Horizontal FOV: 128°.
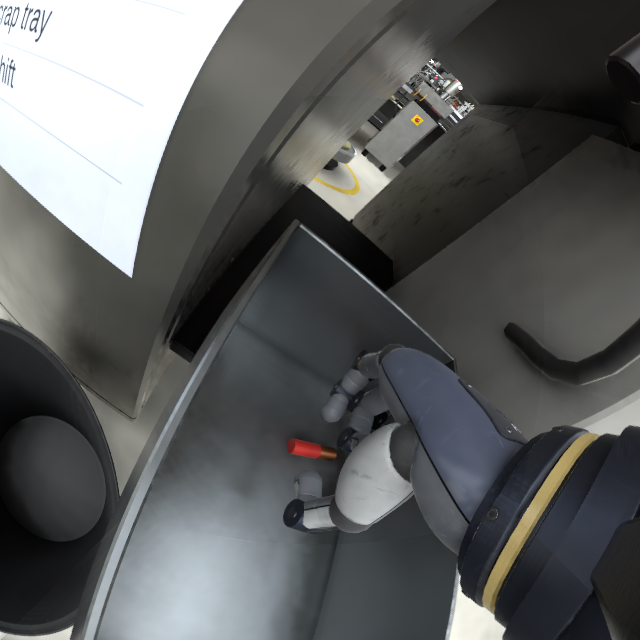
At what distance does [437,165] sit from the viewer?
2.199ft

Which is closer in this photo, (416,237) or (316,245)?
(316,245)

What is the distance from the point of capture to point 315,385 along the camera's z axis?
25.4 cm

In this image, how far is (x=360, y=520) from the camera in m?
0.10

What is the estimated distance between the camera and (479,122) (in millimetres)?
596

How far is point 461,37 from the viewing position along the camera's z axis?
0.36 meters

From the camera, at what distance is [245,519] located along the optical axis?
15.4cm

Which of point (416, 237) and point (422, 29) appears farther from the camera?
point (416, 237)

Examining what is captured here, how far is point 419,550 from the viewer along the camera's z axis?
12.8 centimetres

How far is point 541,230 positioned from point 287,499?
34.2 cm

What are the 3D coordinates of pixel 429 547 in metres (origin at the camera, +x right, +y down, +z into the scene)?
(0.066, 0.137, 0.125)

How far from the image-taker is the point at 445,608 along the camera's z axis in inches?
3.39

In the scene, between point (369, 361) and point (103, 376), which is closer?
point (369, 361)

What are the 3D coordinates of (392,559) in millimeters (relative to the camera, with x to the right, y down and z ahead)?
(47, 156, 136)

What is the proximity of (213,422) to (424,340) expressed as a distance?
0.16 m

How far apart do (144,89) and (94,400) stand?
46.3 centimetres

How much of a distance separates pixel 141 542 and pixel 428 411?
0.562ft

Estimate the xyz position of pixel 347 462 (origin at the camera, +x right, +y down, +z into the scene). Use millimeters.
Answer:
(11, 55, 101)

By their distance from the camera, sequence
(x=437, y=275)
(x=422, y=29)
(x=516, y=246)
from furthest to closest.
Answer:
(x=437, y=275)
(x=516, y=246)
(x=422, y=29)

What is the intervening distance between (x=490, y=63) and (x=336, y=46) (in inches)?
28.20

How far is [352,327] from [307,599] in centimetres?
21.6

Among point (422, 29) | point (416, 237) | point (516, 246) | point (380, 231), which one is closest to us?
point (422, 29)

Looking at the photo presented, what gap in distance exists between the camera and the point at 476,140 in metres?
0.54
